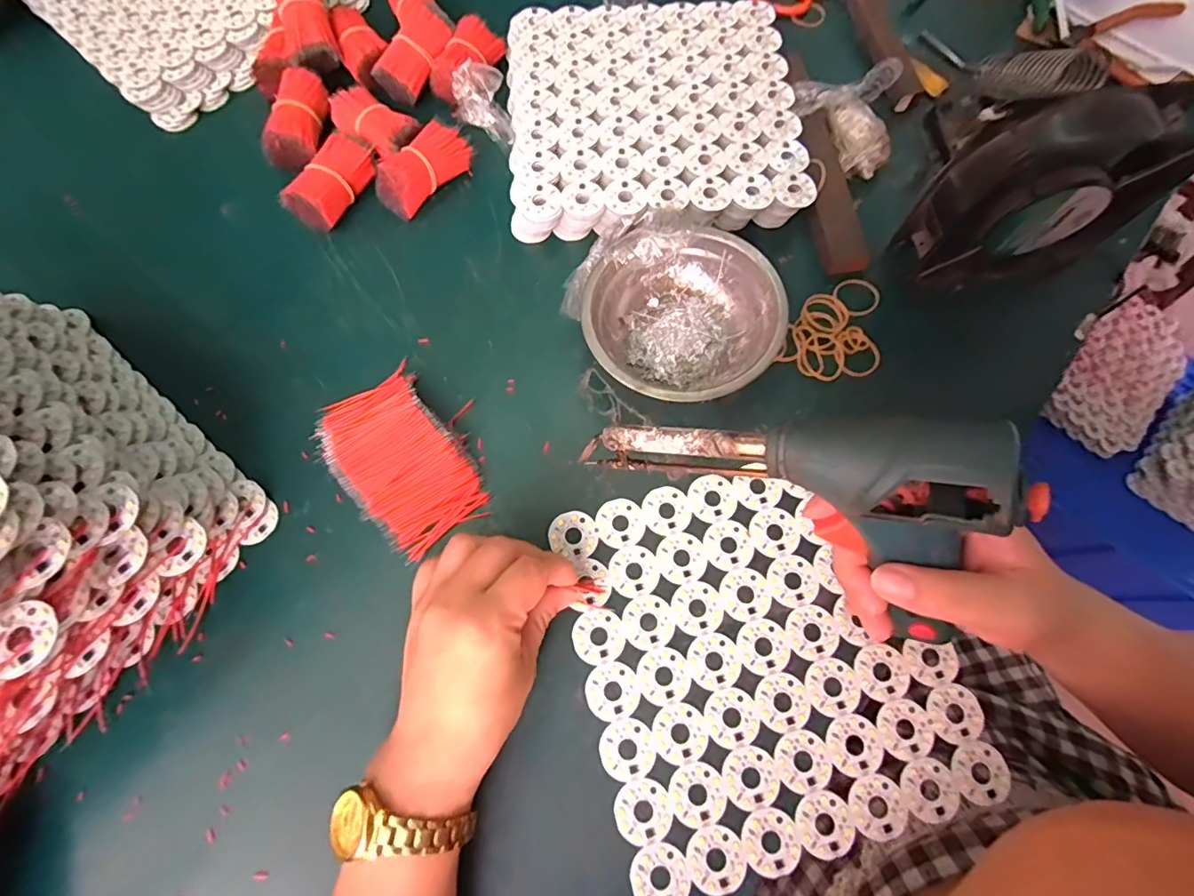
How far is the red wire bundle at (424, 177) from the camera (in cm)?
39.4
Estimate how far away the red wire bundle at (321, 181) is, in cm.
39.1
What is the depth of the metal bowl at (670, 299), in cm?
35.2
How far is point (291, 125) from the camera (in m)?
0.395
